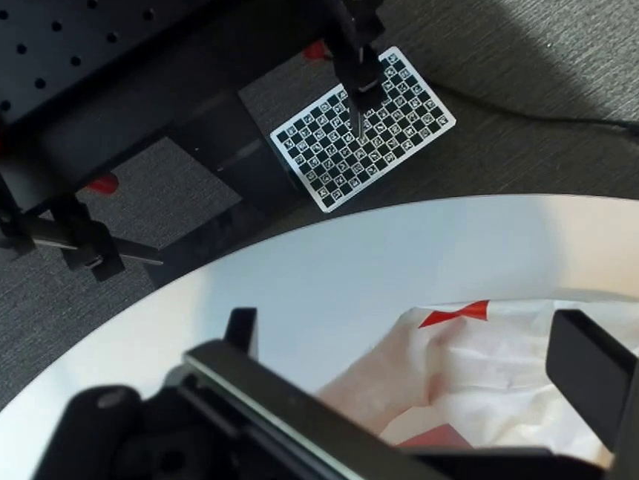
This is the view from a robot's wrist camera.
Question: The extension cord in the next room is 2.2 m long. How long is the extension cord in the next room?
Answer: 2.2 m

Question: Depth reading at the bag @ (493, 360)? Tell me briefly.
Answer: Looking through the camera, the bag @ (493, 360) is about 31.4 centimeters away.

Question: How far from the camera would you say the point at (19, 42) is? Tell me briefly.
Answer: The point at (19, 42) has a depth from the camera of 33.3 centimeters.

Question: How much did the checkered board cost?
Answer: The photo doesn't show what the board cost, so I can't tell.

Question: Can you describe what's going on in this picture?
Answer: A gripper hovers over a white curved surface with a crumpled pale bag with red markings on it, while a black perforated structure and a black-and-white checkered board are seen beyond the edge.

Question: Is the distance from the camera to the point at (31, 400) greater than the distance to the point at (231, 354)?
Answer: yes

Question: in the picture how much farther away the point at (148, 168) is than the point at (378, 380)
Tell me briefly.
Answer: The extra depth of the point at (148, 168) over the point at (378, 380) is 87.6 centimeters.

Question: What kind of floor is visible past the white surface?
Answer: Dark grey, carpet-like flooring

